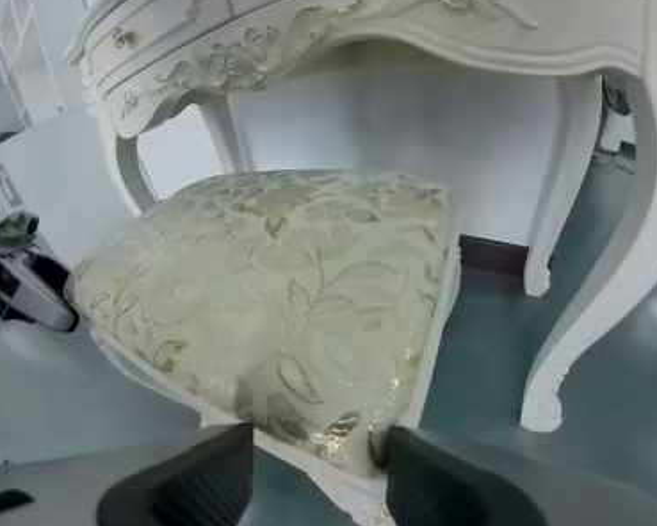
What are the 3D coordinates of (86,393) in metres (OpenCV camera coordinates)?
(-0.722, 0.363, 0.567)

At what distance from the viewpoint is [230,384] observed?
98 millimetres

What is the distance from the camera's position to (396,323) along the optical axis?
10.6 cm

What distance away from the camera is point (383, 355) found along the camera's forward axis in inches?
3.86

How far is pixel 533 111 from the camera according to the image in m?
0.48

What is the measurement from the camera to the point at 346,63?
0.59m

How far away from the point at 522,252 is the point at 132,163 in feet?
3.37

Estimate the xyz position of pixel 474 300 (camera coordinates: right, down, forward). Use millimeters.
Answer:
(392, 93, 666)

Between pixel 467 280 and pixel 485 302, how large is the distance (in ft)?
0.30

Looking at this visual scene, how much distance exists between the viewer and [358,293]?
0.382ft

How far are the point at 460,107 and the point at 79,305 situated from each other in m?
0.75

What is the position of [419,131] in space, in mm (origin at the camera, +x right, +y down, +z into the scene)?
(222, -328, 627)

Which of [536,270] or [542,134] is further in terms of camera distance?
[536,270]

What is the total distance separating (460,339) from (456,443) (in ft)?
1.97

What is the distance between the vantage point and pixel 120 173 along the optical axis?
20.73 inches

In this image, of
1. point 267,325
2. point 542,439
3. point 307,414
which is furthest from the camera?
point 542,439

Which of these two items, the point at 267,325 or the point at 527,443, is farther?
the point at 527,443

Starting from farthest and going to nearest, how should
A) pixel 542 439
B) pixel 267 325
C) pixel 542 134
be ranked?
1. pixel 542 134
2. pixel 542 439
3. pixel 267 325

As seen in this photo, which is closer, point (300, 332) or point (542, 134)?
point (300, 332)

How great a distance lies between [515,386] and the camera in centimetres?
46.3

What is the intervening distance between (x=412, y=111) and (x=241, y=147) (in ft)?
1.85

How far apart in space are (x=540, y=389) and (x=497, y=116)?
56.0cm

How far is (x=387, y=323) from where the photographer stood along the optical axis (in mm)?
106
